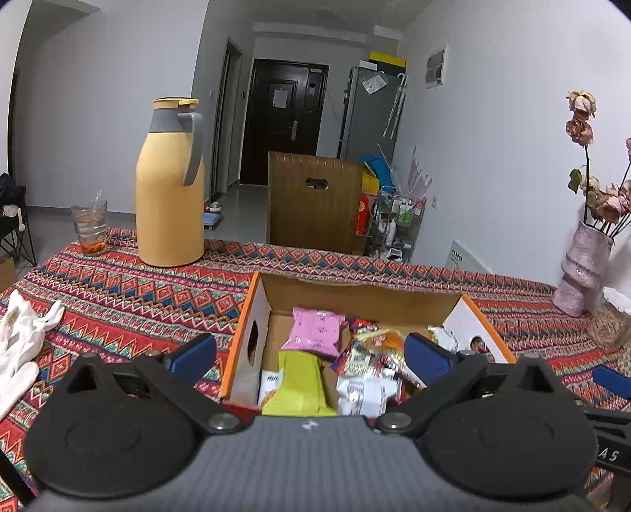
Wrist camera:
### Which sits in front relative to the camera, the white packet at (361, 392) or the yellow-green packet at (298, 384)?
The yellow-green packet.

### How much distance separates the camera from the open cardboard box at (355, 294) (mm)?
427 mm.

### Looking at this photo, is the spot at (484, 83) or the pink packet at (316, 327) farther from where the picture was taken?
The spot at (484, 83).

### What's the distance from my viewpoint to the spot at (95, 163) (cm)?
235.0 cm.

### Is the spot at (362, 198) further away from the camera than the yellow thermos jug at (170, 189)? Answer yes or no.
Yes.

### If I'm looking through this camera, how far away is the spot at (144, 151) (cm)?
43.7 cm.

